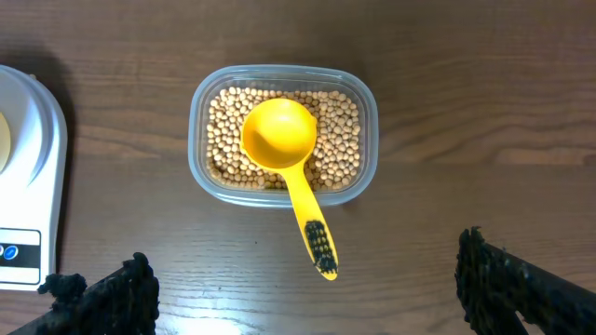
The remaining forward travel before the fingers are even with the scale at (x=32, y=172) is 7.2 inches.
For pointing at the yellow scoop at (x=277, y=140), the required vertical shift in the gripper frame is down.
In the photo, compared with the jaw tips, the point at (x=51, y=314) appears lower.
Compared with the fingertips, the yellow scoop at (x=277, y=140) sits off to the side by 0.6 inches left.
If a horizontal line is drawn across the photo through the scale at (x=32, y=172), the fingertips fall below it.
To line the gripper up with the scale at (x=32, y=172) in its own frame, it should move 10.0 inches left and 2.1 inches down.
